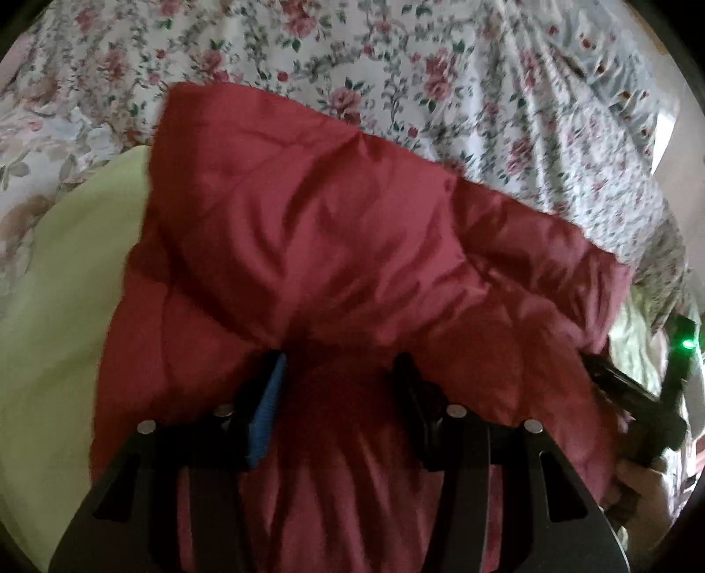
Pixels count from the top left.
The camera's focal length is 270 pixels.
> Range to the spot at pixel x=473, y=159?
262mm
> How far is the spot at pixel x=440, y=89 from where the picture was taken?
201mm
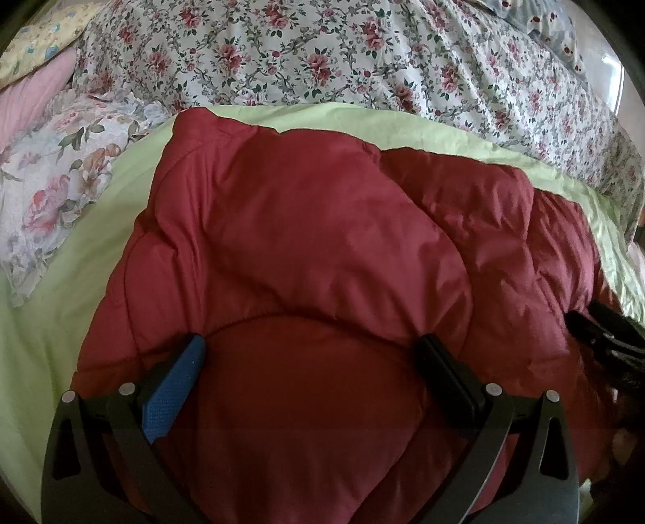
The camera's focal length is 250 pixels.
> Range to the spot at pixel x=293, y=397?
80mm
> How far is the spot at pixel x=427, y=199 from where the picture was taken?
131mm
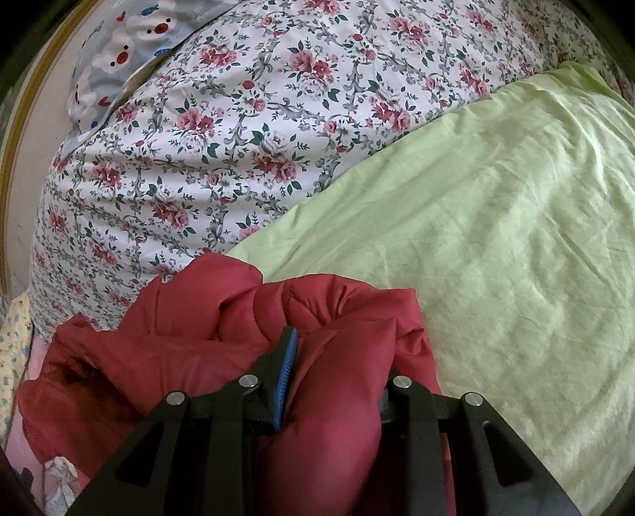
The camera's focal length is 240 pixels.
> Range to the spot at pixel x=324, y=425?
61mm
> How far is the spot at pixel x=337, y=129 from where the picture was taken?
228mm
